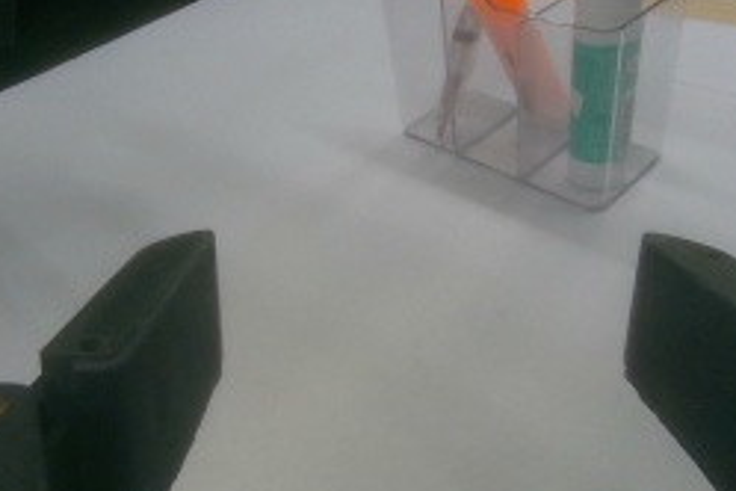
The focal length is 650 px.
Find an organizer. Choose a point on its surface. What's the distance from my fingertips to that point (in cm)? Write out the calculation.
Where the fingertips would meet: at (416, 265), depth ≈ 11.2 cm
Organizer: at (571, 143), depth ≈ 28.0 cm
Ahead = object depth − fingertip depth = 28.0 − 11.2 = 16.8 cm
Right of the fingertips ≈ 8.1 cm
Down from the fingertips ≈ -4.3 cm
Total distance = √(ahead² + right² + down²) = √(16.8² + 8.1² + (-4.3)²) = 19.1 cm
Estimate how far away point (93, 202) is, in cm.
36.1
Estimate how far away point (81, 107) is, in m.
0.458
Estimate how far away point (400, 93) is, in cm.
34.5
